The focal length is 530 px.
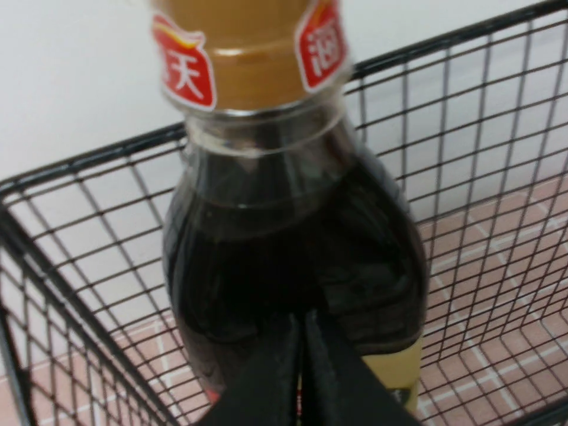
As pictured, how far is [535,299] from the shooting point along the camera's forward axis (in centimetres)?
35.6

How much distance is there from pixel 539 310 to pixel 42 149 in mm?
311

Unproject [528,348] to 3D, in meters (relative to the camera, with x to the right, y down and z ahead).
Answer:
(0.153, 0.085, 0.334)

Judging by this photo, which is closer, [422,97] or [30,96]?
[30,96]

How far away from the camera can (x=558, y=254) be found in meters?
0.377

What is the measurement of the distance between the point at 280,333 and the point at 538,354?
0.285m

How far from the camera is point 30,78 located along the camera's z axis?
0.724ft

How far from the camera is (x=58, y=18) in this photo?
20.9 cm

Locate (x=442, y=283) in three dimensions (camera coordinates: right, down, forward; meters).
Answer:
(0.111, 0.049, 0.371)

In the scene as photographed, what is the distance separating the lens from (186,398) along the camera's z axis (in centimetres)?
33.8

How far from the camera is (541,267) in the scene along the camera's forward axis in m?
0.372

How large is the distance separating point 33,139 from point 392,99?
7.60 inches

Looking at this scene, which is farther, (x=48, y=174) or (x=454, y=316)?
(x=454, y=316)

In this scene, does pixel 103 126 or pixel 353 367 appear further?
pixel 103 126

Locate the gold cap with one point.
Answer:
(246, 54)

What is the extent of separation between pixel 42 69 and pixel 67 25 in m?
0.022

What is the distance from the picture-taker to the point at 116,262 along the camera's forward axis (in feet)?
1.056

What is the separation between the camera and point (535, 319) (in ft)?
1.131
